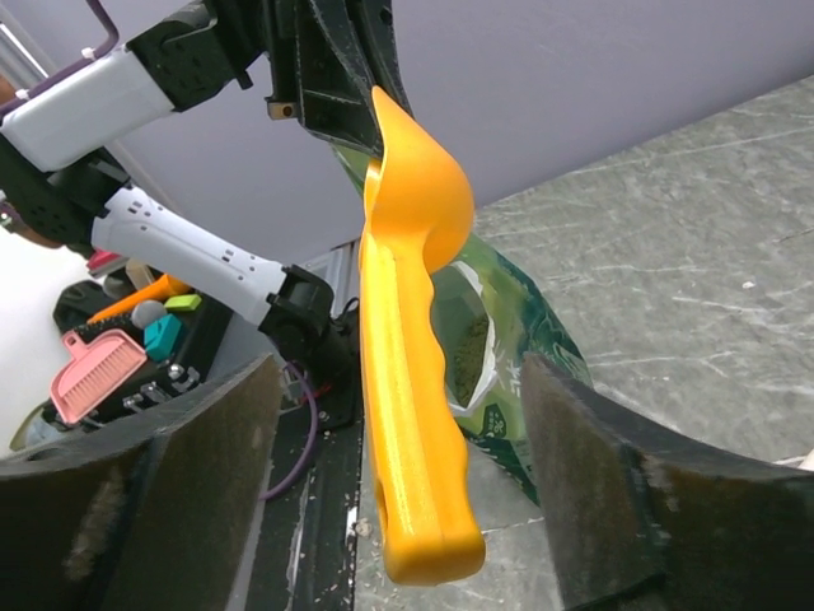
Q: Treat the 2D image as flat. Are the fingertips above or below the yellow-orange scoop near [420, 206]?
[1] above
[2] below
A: 2
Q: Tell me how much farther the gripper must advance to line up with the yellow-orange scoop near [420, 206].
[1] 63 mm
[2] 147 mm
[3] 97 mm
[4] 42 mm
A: 1
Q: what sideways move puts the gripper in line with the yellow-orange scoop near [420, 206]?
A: Right by 6 mm
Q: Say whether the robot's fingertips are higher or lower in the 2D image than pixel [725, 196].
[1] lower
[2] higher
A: 1
